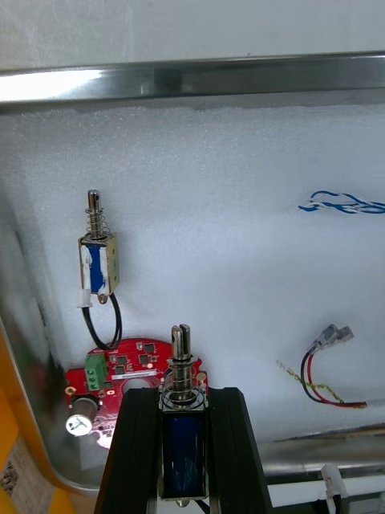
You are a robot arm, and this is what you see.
Tell me the actual length of the green terminal block. In centimetres, please. Leave out the unit.
2.0
